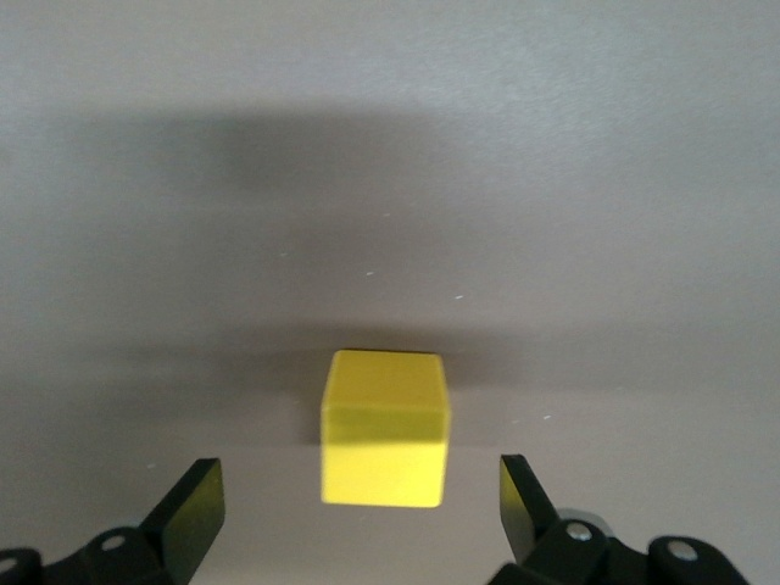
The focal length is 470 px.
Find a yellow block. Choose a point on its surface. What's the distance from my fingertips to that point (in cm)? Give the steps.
Where the fingertips would meet: at (362, 466), depth ≈ 16.4 cm
Yellow block: at (385, 405), depth ≈ 19.0 cm
Forward = object depth - fingertip depth = 19.0 - 16.4 = 2.6 cm
Right of the fingertips ≈ 0.8 cm
Down from the fingertips ≈ -1.5 cm
Distance = sqrt(forward^2 + right^2 + down^2) = sqrt(2.6^2 + 0.8^2 + (-1.5)^2) = 3.1 cm
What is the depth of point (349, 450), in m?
0.194
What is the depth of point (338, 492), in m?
0.200
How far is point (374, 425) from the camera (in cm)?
19.0
